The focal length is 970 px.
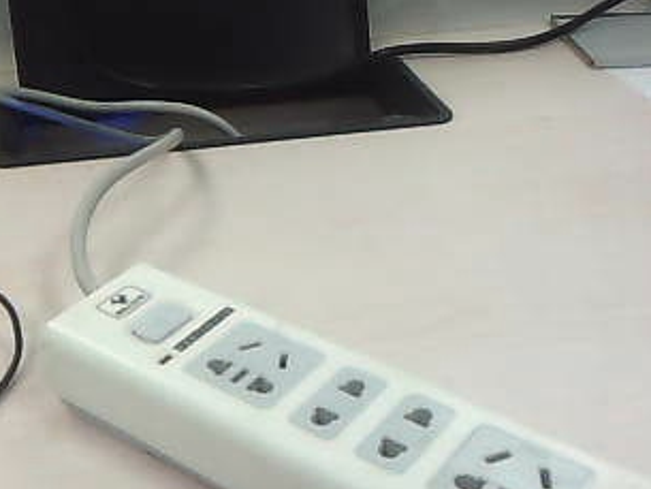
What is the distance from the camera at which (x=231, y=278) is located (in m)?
0.416

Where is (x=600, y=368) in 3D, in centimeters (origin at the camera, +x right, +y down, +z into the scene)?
(10.0, 4.6, 36.9)

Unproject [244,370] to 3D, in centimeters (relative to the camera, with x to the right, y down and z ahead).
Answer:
(-2.6, 4.0, 30.5)

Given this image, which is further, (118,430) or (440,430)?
(118,430)

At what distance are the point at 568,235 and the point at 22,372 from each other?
0.249m

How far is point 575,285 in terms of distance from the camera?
41.7 centimetres

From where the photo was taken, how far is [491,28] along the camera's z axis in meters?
0.701

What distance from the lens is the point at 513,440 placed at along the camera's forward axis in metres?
0.281

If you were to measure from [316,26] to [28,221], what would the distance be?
0.252m

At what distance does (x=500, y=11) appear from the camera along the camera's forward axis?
0.706 m

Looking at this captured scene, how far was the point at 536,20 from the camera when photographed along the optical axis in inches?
27.93

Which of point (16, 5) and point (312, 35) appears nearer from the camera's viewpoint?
point (16, 5)

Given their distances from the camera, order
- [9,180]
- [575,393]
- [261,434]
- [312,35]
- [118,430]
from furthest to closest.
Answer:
[312,35], [9,180], [575,393], [118,430], [261,434]

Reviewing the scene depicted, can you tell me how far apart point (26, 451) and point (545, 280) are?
0.225m

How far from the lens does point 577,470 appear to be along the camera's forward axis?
27.2cm

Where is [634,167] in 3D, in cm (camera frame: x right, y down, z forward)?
(15.5, -3.8, 51.3)

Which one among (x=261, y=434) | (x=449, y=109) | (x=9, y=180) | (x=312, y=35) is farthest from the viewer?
(x=312, y=35)

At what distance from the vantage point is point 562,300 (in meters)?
0.408

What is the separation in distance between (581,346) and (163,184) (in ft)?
0.726

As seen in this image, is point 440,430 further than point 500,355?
No

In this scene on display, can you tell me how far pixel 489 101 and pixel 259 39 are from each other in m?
0.147

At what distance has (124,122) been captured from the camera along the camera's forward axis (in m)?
0.558

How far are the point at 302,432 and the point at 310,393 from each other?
17mm
